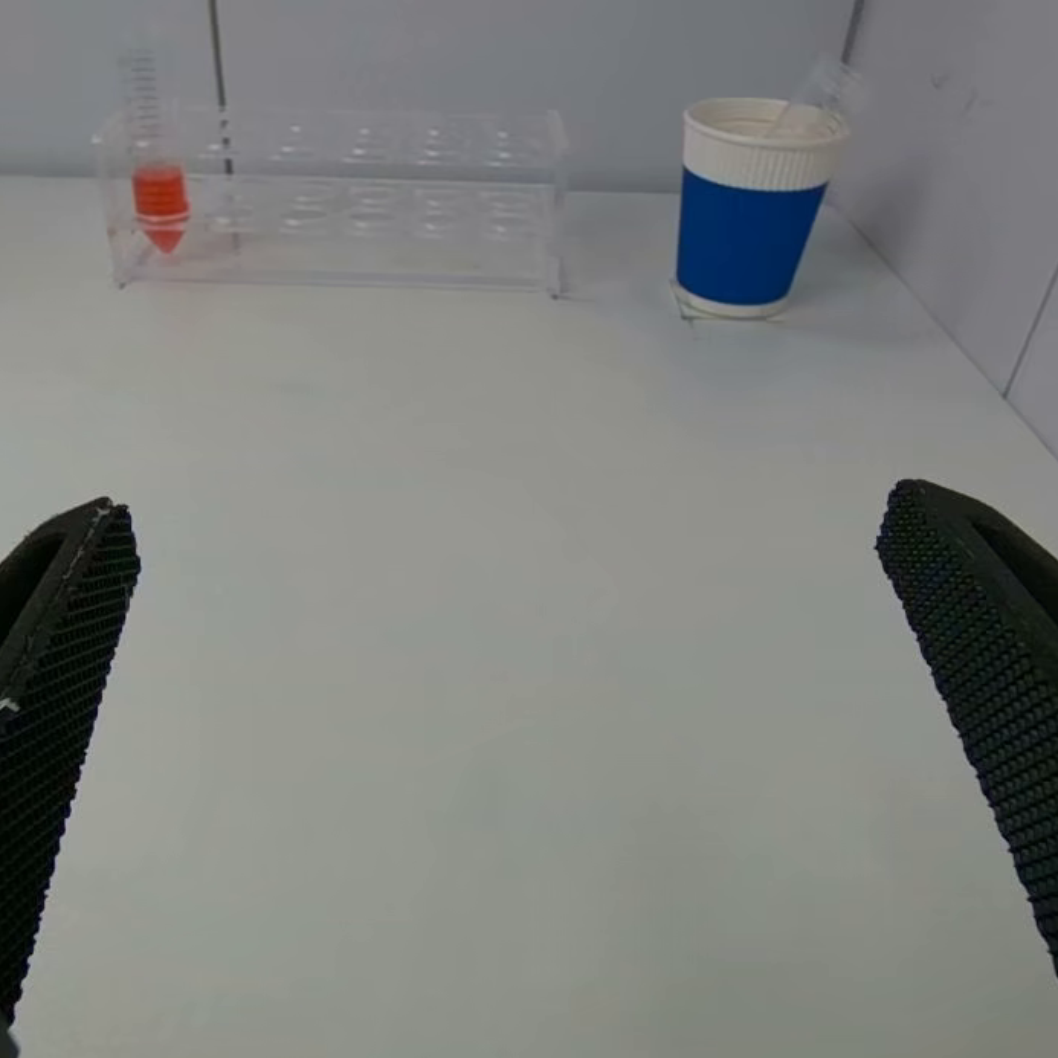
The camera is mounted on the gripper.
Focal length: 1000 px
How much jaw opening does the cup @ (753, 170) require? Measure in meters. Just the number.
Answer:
0.063
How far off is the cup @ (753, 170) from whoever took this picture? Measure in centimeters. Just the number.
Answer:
45.3
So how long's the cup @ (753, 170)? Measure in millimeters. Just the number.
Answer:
108
